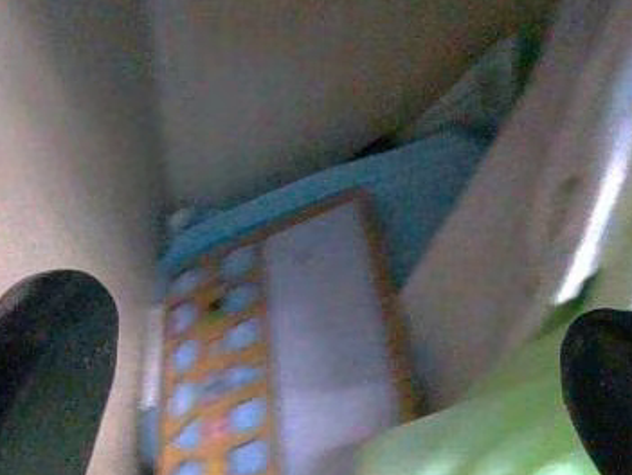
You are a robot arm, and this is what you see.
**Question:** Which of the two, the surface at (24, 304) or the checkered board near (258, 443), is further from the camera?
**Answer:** The checkered board near (258, 443).

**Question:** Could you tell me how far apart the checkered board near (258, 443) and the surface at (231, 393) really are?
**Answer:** Around 54 mm.

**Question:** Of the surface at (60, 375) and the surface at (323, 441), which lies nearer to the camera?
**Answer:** The surface at (60, 375).

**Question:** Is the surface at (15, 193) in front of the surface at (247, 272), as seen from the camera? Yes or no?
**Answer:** Yes.

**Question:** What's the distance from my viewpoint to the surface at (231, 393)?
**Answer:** Around 566 mm.

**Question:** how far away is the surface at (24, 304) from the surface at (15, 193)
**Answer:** Around 308 mm.

